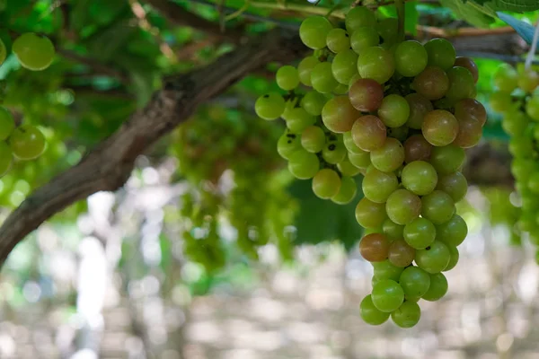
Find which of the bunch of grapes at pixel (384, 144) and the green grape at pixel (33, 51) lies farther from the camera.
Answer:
green grape
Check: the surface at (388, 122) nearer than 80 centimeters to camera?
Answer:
Yes
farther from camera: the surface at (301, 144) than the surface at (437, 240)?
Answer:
Yes
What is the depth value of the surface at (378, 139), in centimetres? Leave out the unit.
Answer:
39.2
